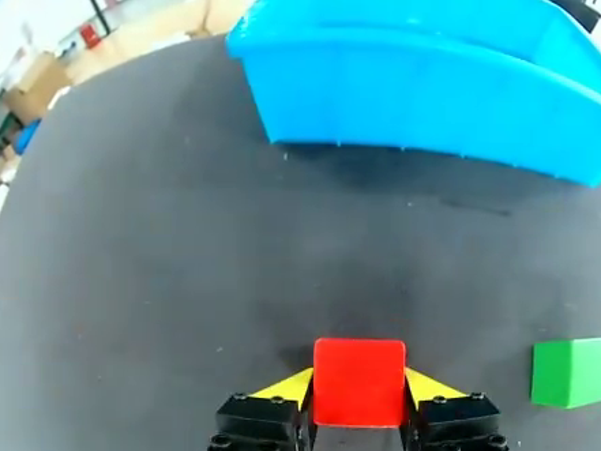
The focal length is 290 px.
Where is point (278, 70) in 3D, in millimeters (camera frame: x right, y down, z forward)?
(-12, -66, 110)

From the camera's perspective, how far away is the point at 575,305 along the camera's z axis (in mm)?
95

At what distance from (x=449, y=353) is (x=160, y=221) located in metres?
0.160

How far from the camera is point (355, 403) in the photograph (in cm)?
7.7

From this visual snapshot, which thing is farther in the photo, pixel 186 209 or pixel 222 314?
pixel 186 209

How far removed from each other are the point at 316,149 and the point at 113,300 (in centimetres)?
14.1

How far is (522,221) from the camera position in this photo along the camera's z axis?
119mm

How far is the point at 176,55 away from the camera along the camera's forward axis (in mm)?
233

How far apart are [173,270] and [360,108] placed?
0.390 feet

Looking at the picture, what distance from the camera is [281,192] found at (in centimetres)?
14.3

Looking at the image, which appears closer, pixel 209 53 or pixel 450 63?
pixel 450 63

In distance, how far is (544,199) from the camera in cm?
12.2

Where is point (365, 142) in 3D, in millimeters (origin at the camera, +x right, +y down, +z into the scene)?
(33, -45, 147)

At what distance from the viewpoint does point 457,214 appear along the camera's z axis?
126 millimetres

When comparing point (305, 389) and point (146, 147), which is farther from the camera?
point (146, 147)

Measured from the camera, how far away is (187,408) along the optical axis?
0.351ft

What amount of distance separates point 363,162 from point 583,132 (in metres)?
0.122

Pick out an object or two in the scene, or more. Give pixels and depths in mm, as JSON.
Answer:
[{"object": "green cube", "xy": [568, 372], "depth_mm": 64}, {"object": "red cube", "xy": [360, 367], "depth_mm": 80}, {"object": "blue plastic box", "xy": [455, 108], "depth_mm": 109}]
